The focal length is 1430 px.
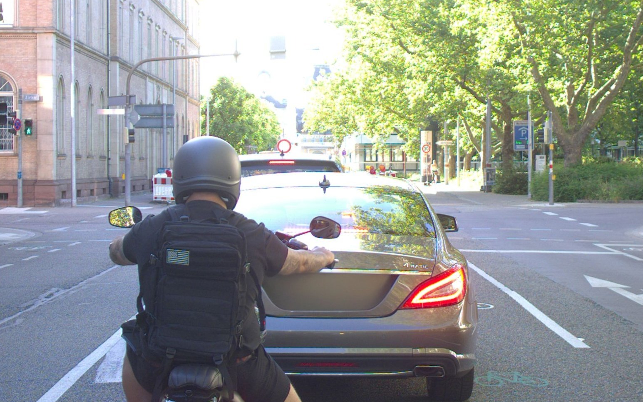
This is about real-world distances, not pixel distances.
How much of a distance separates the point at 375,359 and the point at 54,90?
4176 centimetres

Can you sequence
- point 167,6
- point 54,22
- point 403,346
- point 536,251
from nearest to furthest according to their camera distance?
1. point 403,346
2. point 536,251
3. point 54,22
4. point 167,6

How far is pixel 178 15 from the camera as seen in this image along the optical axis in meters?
79.1

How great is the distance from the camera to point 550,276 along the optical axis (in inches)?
758

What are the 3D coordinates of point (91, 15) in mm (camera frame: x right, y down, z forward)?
(-8677, -6962, 53838)

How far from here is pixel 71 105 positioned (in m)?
50.6

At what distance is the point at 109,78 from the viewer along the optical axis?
5755cm

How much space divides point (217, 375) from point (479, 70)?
65.4 m

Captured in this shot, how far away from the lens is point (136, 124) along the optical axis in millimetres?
63508

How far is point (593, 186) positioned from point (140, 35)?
2203 centimetres

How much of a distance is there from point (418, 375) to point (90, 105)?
4703 centimetres

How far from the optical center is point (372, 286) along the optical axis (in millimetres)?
7999

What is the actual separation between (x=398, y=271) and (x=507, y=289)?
9258 mm

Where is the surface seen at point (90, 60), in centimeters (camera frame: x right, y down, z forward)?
(-866, -522, 5340)

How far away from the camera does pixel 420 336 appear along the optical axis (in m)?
8.03

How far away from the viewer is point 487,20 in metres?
59.2

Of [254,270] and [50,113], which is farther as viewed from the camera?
[50,113]

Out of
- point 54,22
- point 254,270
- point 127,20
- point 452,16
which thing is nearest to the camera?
point 254,270

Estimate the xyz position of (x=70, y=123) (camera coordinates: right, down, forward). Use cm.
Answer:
(-860, -265, 4900)

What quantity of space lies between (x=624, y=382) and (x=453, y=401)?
1.76m

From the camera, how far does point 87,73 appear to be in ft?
160

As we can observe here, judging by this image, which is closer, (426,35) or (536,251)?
(536,251)

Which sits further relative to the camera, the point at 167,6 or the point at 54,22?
the point at 167,6
